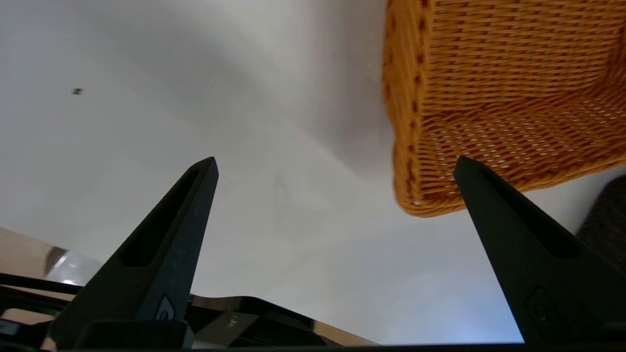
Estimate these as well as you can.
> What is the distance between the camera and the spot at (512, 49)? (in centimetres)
Around 25.8cm.
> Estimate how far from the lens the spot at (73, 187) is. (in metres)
The depth is 0.229m.
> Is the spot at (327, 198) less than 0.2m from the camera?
No.
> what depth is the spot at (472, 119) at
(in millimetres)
I'd estimate 267mm.
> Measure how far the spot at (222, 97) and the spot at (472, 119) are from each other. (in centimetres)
Best guess: 20.5cm.
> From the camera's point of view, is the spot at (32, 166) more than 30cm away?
No.
